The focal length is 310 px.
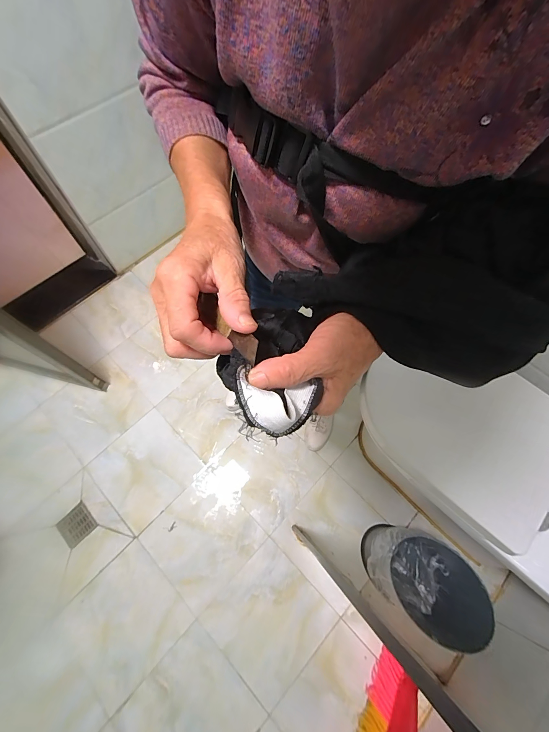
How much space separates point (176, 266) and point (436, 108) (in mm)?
172

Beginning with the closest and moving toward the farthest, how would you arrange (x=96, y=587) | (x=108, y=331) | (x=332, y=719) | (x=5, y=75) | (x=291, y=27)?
(x=291, y=27) → (x=5, y=75) → (x=332, y=719) → (x=96, y=587) → (x=108, y=331)

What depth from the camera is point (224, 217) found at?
0.764 feet

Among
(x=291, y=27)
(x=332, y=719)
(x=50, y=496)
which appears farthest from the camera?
(x=50, y=496)

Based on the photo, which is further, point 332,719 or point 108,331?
point 108,331

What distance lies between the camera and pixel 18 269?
56.55 inches

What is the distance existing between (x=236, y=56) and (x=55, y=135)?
0.952 meters

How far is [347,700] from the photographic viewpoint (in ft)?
2.642

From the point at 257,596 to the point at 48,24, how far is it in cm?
149.6

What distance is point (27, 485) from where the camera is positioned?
100.1cm

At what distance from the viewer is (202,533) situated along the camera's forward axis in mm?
956

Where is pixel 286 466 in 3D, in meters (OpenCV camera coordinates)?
(0.041, 0.340, 1.042)

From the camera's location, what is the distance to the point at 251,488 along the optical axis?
1.020m

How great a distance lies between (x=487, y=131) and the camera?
0.547ft

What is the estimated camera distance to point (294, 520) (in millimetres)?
981

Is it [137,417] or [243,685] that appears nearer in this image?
[243,685]

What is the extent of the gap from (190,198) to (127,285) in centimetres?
118.8

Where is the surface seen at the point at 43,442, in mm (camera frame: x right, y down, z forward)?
(-804, 267, 1060)

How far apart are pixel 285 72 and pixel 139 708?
1.254 meters

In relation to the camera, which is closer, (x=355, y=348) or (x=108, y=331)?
(x=355, y=348)

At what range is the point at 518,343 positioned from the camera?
218 mm

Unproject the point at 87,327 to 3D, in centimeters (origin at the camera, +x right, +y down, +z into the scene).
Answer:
(-73.7, -15.3, 120.1)

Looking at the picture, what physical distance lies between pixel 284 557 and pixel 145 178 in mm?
1340
